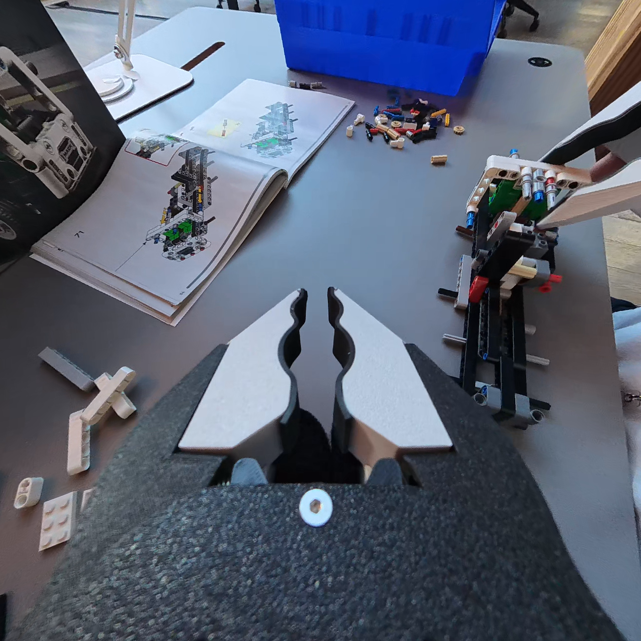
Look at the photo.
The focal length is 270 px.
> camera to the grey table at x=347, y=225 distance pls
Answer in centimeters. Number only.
26.4
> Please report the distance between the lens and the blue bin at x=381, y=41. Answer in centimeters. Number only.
35.4
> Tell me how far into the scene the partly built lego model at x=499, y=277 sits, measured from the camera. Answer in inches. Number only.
7.3
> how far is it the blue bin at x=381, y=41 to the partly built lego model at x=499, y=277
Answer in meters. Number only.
0.380
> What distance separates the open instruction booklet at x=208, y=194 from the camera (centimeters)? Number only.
26.4
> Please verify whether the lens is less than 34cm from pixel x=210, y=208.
Yes.
